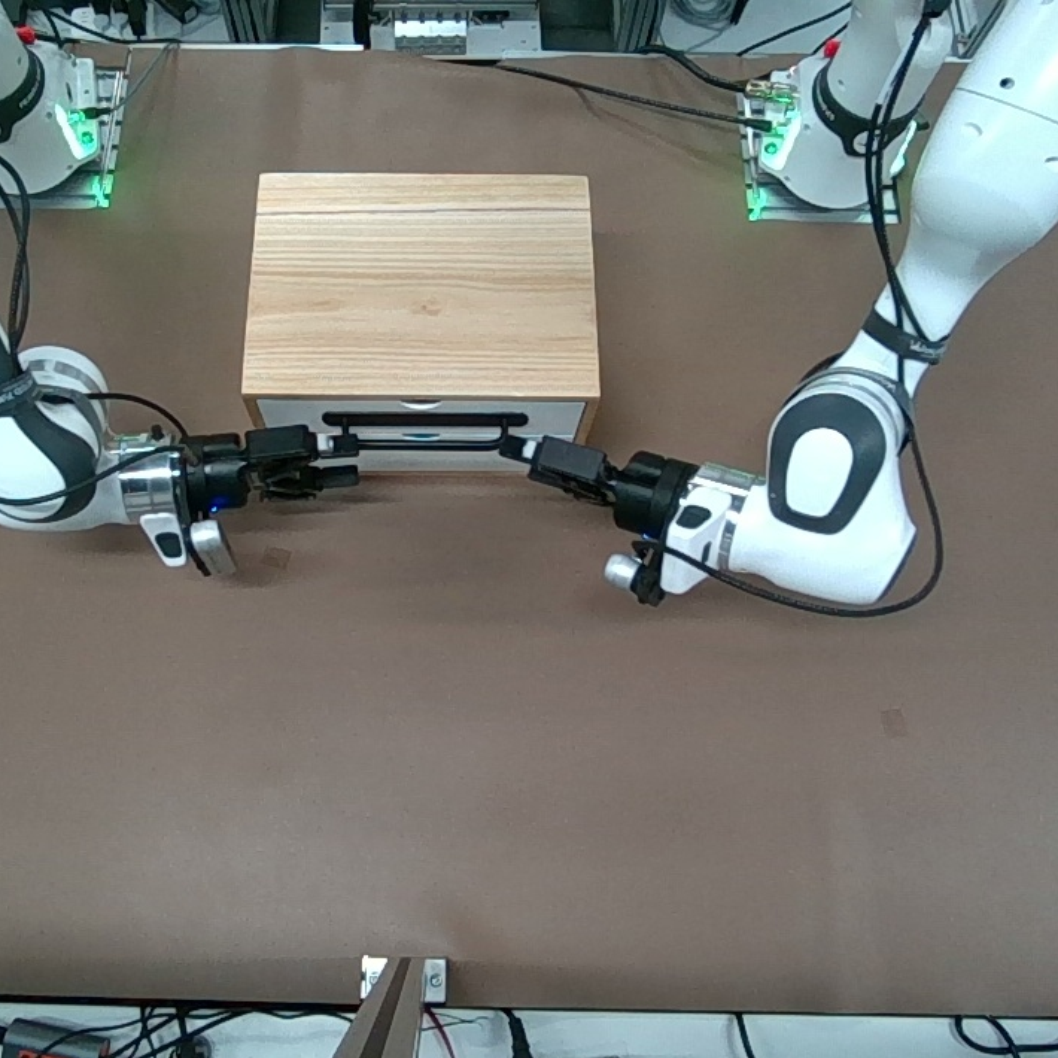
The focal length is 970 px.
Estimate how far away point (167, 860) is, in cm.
100.4
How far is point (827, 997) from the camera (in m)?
0.955
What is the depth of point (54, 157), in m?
1.247
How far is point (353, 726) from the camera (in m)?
1.048
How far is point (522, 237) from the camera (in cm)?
99.3
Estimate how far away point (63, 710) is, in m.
1.050
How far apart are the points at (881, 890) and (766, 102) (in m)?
0.976
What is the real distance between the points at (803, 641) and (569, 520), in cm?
28.9
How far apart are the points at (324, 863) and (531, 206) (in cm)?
71.1
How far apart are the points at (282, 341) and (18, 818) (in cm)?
56.7
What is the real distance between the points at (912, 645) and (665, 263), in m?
0.548
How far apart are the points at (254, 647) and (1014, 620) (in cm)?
84.8
